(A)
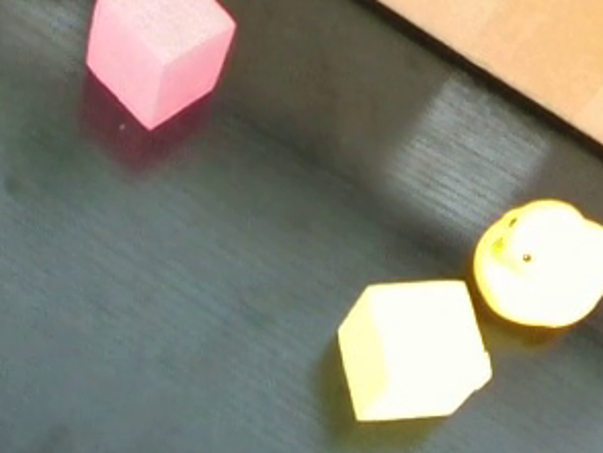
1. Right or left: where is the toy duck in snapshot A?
right
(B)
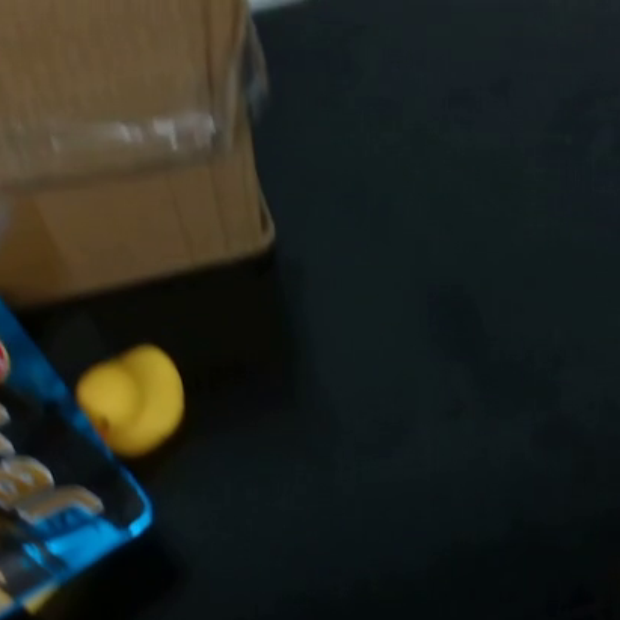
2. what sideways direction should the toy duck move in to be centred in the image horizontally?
right
